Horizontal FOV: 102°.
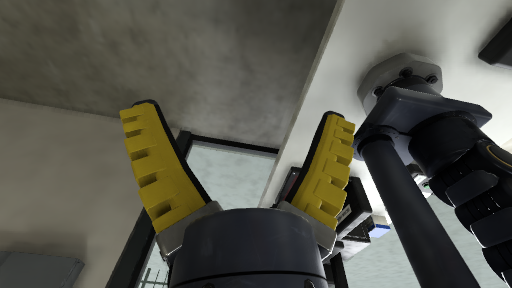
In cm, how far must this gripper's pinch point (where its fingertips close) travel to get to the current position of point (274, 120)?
163.4

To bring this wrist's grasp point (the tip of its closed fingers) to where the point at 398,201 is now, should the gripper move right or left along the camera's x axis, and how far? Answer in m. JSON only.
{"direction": "right", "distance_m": 0.202}

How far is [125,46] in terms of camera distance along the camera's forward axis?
137.3cm

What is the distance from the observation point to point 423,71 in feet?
1.420

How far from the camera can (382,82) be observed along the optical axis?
1.488 ft

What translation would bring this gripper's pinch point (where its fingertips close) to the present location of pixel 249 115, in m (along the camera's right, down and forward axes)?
(-0.047, -0.226, 1.591)

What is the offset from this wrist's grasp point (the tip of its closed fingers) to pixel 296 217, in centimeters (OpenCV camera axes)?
(2.0, 3.3, -5.7)

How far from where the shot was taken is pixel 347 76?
1.625 ft

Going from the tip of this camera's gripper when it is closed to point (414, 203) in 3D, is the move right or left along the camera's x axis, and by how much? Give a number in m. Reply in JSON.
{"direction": "right", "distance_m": 0.215}

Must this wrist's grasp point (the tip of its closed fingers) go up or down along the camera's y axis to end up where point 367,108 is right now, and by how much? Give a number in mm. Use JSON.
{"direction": "up", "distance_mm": 76}

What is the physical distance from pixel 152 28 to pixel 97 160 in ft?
3.205

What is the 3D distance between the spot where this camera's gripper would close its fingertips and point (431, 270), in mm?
267

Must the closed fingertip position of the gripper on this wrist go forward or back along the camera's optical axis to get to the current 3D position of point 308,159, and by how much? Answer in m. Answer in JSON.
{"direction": "back", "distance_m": 0.024}

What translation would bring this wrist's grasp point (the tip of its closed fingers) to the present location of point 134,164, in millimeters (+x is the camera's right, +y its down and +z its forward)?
(-41, 18, -40)

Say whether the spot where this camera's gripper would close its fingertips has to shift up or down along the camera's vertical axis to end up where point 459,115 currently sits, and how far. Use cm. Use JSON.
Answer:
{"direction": "up", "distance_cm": 3.7}

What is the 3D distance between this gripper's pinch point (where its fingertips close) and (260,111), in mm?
1580

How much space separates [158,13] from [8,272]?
57.23 inches

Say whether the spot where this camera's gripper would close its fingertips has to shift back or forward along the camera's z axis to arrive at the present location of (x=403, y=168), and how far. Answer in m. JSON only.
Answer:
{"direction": "forward", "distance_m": 0.194}

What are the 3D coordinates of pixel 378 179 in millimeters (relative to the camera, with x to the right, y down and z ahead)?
(192, 56, 325)

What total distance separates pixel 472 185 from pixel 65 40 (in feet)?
6.645
